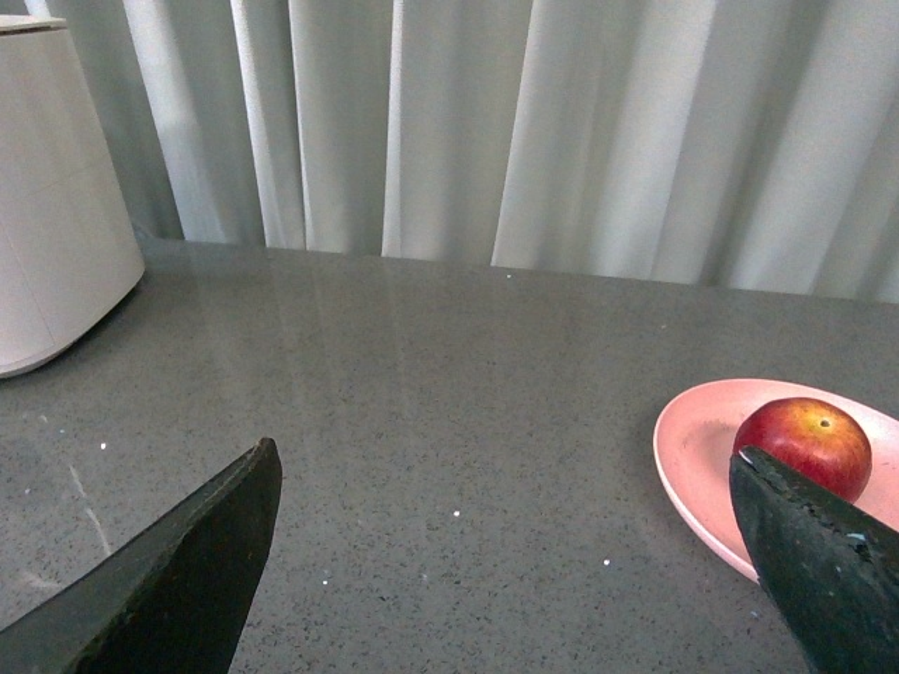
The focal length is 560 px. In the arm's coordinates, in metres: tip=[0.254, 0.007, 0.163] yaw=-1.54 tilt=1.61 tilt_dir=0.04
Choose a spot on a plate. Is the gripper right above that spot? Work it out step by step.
Plate: pixel (697, 424)
Going straight down, the gripper lands: below the image
Error right in the image ~ 0.202 m
Error up in the image ~ 0.297 m
Image right, in the arm's axes = (cos(yaw), sin(yaw)) = (cos(-1.54), sin(-1.54)) = (0.031, -1.000)
Image up, in the arm's axes = (-sin(yaw), cos(yaw)) = (1.000, 0.031)
Move = error right * image right + error up * image up = 0.202 * (0.031, -1.000) + 0.297 * (1.000, 0.031) = (0.303, -0.193) m
Goal = tip + move = (0.254, 0.007) + (0.303, -0.193) = (0.557, -0.186) m
Length of the move = sqrt(0.303**2 + (-0.193)**2) = 0.359 m
Lined up (within 0.02 m)? 0.359 >= 0.02, so no
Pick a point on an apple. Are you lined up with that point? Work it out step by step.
Apple: pixel (809, 434)
Going straight down, the gripper lands: below the image
Error right in the image ~ 0.229 m
Error up in the image ~ 0.211 m
Image right, in the arm's axes = (cos(yaw), sin(yaw)) = (cos(-1.54), sin(-1.54)) = (0.031, -1.000)
Image up, in the arm's axes = (-sin(yaw), cos(yaw)) = (1.000, 0.031)
Move = error right * image right + error up * image up = 0.229 * (0.031, -1.000) + 0.211 * (1.000, 0.031) = (0.218, -0.222) m
Goal = tip + move = (0.254, 0.007) + (0.218, -0.222) = (0.472, -0.215) m
Length of the move = sqrt(0.218**2 + (-0.222)**2) = 0.311 m
Lined up (within 0.02 m)? 0.311 >= 0.02, so no
